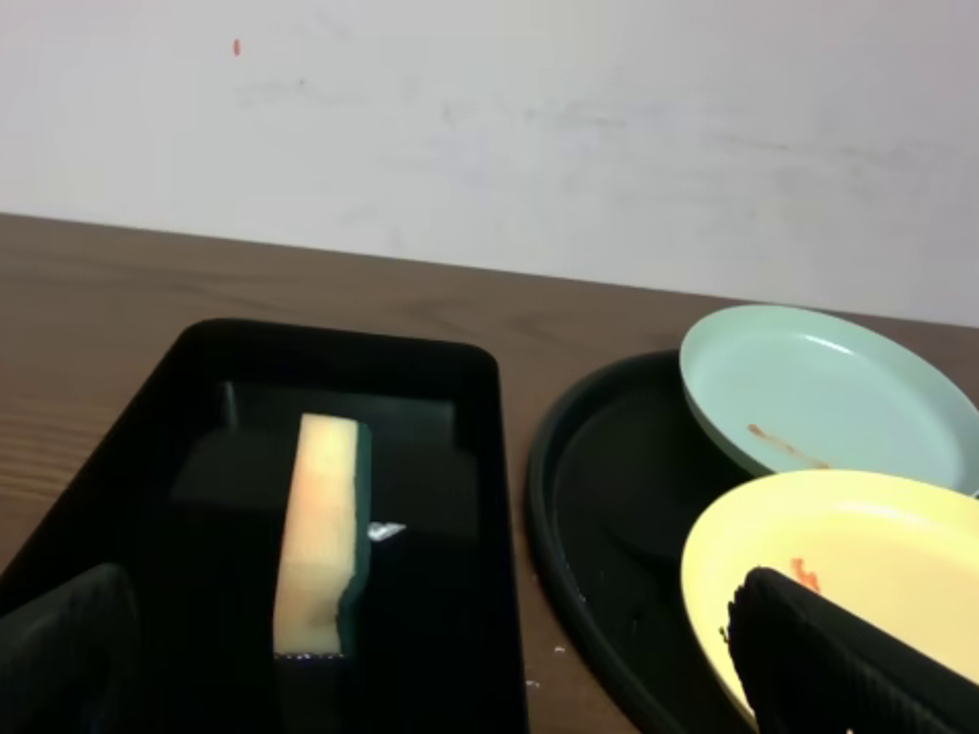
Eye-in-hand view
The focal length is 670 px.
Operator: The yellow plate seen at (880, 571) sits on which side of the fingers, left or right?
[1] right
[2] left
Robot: 1
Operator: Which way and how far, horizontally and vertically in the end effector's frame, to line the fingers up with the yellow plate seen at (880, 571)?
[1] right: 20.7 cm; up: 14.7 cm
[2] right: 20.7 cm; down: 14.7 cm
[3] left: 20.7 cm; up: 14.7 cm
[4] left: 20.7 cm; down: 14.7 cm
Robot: 2
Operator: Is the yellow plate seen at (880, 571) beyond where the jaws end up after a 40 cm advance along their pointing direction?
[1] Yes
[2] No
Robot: 2
